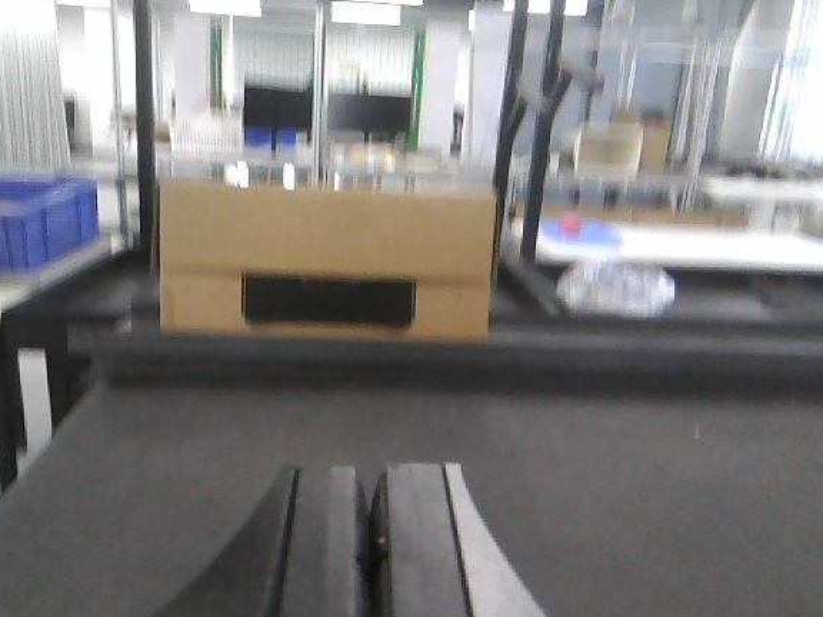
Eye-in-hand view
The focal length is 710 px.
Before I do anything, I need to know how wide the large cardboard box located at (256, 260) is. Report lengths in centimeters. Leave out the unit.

19.5

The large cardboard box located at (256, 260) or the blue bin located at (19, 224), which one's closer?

large cardboard box

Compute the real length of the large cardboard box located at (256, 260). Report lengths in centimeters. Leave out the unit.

44.0

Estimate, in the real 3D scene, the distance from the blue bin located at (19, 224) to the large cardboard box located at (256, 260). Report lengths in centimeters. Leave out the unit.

73.2

